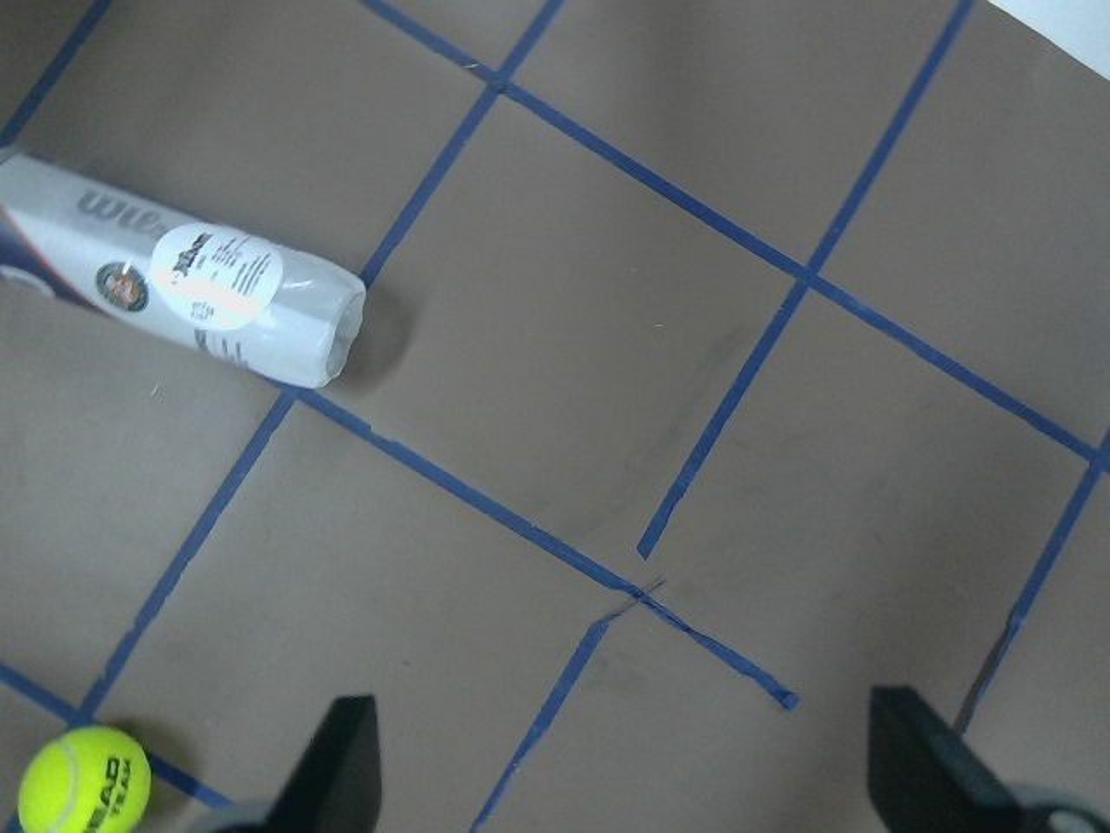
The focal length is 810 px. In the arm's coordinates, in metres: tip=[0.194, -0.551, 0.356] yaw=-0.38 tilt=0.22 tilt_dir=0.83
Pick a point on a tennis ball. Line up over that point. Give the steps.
Tennis ball: pixel (87, 785)
Spot straight below the gripper: (539, 569)
Gap right in the picture ≈ -0.248 m
Gap up in the picture ≈ -0.104 m
Picture right, in the arm's axes = (cos(yaw), sin(yaw)) = (cos(-0.38), sin(-0.38)) = (0.929, -0.371)
Picture up, in the arm's axes = (-sin(yaw), cos(yaw)) = (0.371, 0.929)
Move = gap right × picture right + gap up × picture up = -0.248 × (0.929, -0.371) + (-0.104) × (0.371, 0.929) = (-0.269, -0.005) m
Goal = tip + move = (0.194, -0.551) + (-0.269, -0.005) = (-0.075, -0.556) m
Length of the move = √((-0.269)² + (-0.005)²) = 0.269 m
Lined up before the move (within 0.02 m)? 0.269 ≥ 0.02, so no
